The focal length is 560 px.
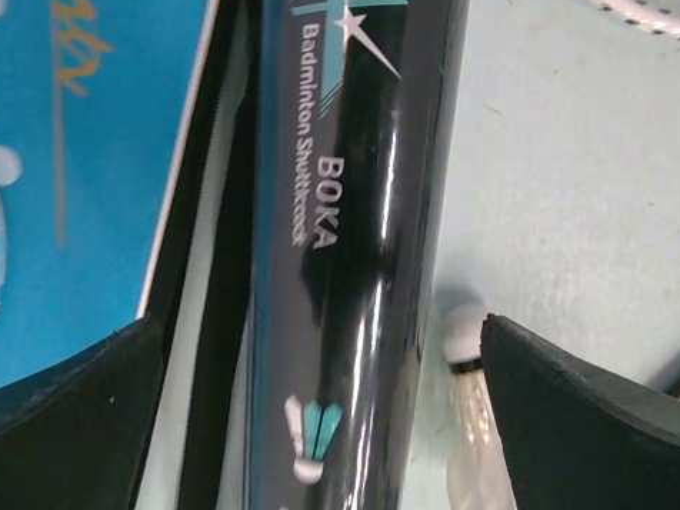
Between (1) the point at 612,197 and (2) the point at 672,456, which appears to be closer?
(2) the point at 672,456

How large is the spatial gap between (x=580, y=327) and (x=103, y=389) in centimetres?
20.0

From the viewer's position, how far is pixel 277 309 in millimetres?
179

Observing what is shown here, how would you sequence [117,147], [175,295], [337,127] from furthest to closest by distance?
[175,295] > [117,147] > [337,127]

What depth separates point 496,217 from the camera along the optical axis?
22.8cm

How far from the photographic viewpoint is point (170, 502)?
0.268 m

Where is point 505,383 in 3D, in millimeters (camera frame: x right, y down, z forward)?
(38, 30, 129)

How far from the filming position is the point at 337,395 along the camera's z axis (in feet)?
0.591

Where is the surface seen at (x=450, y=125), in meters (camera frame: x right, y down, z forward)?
(0.034, -0.040, 0.172)

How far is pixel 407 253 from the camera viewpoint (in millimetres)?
171

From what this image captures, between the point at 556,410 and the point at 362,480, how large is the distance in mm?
108

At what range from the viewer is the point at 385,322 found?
17.5cm

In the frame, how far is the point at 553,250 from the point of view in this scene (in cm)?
23.1

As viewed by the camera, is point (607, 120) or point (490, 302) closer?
point (607, 120)

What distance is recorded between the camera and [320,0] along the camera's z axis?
5.93 inches

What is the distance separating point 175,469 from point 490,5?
24.3 centimetres

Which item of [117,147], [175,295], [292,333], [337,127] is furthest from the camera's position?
[175,295]

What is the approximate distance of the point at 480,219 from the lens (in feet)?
0.750

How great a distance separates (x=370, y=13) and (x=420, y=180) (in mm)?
48

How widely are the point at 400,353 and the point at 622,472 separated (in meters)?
0.105

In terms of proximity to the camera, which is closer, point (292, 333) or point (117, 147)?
point (292, 333)

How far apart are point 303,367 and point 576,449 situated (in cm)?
10.1

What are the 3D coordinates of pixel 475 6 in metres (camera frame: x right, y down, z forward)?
(0.049, -0.091, 0.206)
